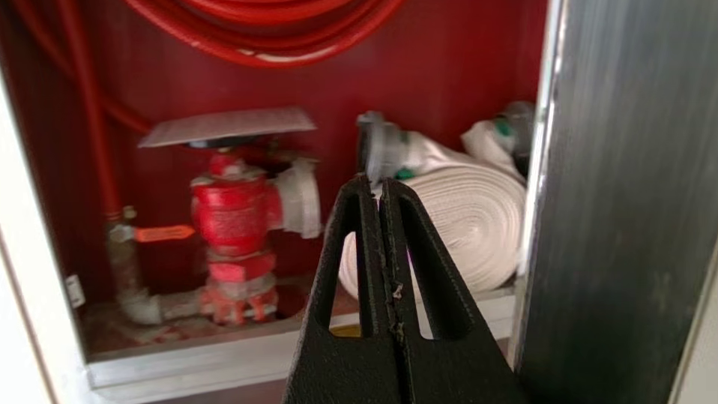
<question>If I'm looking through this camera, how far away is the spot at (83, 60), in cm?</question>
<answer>55.1 cm</answer>
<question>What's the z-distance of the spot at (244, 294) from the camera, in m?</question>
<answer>0.654 m</answer>
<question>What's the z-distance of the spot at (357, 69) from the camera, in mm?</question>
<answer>693 mm</answer>
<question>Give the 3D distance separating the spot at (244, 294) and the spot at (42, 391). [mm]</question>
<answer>475 mm</answer>
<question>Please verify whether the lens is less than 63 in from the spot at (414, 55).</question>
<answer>Yes</answer>
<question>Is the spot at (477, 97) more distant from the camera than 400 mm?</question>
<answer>Yes</answer>
